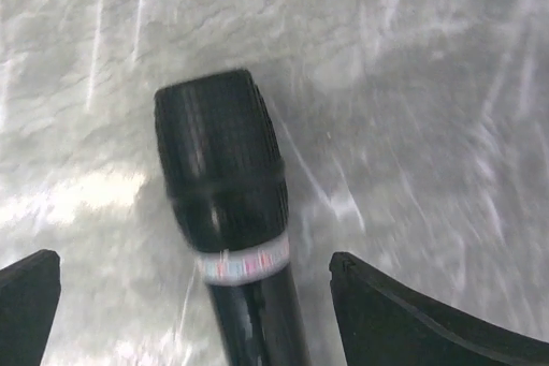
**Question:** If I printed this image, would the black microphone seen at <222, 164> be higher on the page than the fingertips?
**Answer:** yes

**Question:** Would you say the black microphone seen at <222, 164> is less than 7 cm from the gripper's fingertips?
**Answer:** yes

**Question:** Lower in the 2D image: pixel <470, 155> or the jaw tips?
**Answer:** the jaw tips

